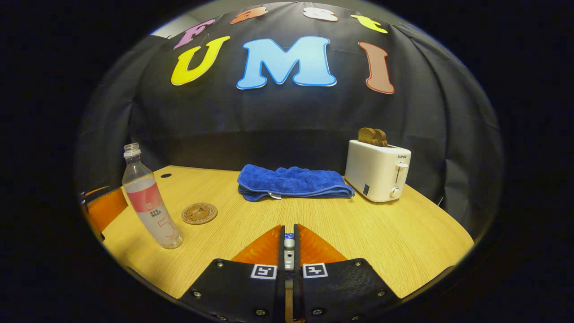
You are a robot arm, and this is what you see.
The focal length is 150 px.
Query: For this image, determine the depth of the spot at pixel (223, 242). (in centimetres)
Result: 19.4 centimetres
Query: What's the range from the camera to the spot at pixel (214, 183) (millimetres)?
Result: 453 millimetres
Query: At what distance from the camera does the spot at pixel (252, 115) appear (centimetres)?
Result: 50.5 centimetres
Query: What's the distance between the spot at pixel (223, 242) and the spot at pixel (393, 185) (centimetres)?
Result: 40.9 centimetres
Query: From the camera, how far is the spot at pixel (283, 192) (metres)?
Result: 0.379 metres
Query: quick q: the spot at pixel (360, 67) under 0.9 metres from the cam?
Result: yes
